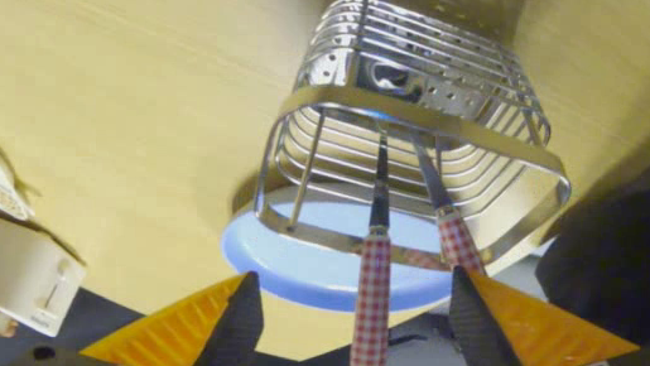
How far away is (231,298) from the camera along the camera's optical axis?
130 millimetres

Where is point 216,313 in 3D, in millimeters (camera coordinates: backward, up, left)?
(-120, -47, 34)

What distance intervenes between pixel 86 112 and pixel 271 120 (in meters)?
0.16

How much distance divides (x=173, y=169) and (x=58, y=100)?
0.397 ft

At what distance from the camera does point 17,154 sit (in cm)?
36.4

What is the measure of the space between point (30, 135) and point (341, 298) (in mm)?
361

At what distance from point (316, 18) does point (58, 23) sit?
18.9cm

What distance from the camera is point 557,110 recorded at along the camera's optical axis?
8.72 inches

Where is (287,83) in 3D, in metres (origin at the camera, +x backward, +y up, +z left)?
(-0.237, 0.066, 0.023)

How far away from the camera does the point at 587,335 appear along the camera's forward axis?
89 mm

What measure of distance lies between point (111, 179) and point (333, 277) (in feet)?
0.78

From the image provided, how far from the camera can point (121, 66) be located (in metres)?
0.25

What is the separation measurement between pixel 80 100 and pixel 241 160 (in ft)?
0.47

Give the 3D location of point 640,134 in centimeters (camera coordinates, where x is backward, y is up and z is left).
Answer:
(-21.9, 2.9, -21.2)

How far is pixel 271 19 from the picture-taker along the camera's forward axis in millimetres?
206

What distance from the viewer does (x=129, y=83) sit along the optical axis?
0.851 ft

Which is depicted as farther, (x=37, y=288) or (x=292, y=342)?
(x=292, y=342)

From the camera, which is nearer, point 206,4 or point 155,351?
point 155,351

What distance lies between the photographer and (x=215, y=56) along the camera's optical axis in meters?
0.23

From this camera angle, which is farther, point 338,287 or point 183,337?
point 338,287

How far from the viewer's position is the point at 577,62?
0.19m

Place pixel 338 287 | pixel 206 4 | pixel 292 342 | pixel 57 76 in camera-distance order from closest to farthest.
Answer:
pixel 206 4
pixel 57 76
pixel 338 287
pixel 292 342

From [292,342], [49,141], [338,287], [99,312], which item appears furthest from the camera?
[99,312]
